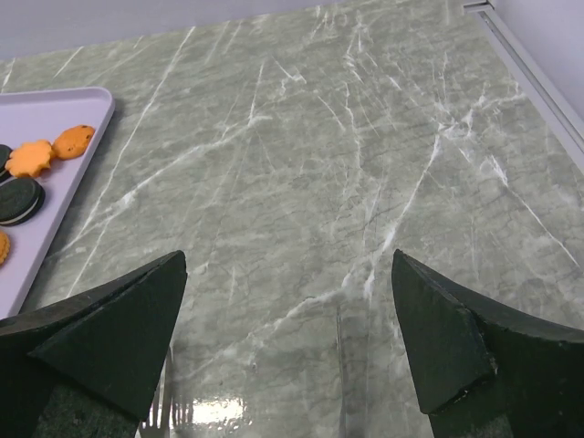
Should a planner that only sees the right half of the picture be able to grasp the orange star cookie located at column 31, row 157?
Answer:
No
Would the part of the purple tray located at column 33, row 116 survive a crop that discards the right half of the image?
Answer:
Yes
